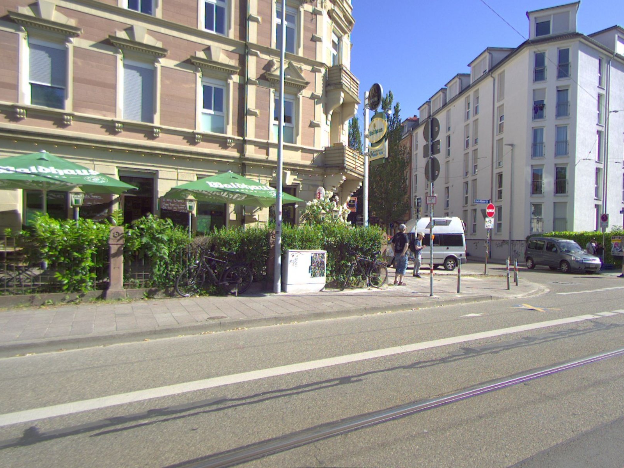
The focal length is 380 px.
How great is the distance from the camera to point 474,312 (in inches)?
301

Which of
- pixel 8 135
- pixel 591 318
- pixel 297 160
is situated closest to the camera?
pixel 591 318

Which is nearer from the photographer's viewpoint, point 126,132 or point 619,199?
point 126,132

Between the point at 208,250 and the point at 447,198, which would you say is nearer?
the point at 208,250

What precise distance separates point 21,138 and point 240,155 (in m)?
6.78

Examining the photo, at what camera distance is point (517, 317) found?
23.4ft

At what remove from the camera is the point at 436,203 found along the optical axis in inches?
1692

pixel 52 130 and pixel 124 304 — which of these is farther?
pixel 52 130

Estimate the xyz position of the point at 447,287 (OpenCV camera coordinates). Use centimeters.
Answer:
(381, 145, 1060)

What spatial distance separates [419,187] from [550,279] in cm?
3480

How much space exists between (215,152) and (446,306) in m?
10.3

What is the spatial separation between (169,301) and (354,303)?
12.7 feet

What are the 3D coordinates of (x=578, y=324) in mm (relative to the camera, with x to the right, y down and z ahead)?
(4695, 1537, 6506)

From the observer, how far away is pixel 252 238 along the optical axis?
953cm

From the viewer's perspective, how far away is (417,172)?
49.0m

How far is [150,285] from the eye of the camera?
344 inches

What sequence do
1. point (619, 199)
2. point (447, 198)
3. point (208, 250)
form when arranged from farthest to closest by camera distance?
point (447, 198), point (619, 199), point (208, 250)

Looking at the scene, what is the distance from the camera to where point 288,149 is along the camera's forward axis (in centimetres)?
1633

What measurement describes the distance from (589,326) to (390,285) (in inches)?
197

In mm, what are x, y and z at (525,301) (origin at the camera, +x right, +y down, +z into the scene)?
(5130, 1555, 8929)

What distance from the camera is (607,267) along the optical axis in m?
19.6

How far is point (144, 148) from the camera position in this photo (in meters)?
13.7

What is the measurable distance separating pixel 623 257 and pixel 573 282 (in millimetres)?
5940
